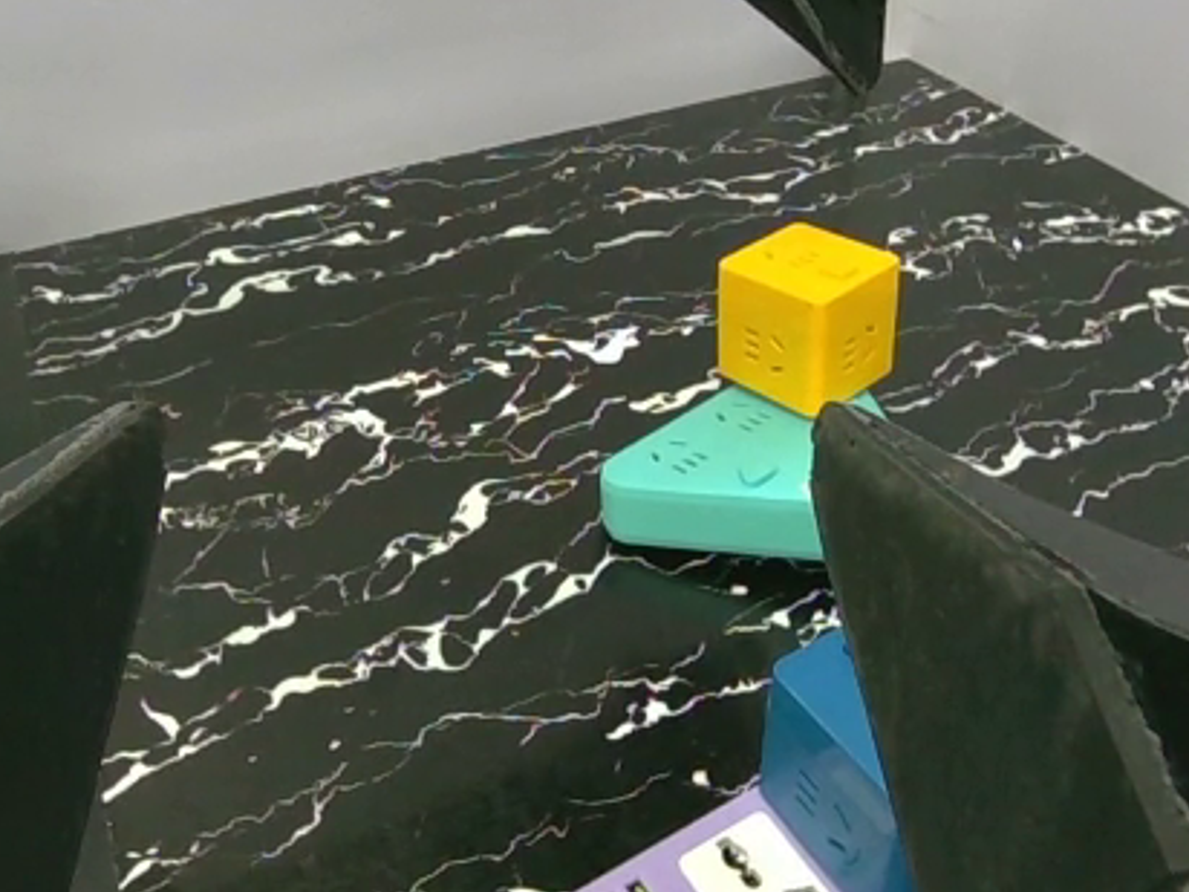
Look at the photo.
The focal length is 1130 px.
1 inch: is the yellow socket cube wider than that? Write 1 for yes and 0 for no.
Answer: 1
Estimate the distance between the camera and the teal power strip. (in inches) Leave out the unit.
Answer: 18.5
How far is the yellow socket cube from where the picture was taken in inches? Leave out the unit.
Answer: 18.9
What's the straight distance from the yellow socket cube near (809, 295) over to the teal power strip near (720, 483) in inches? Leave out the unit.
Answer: 3.5
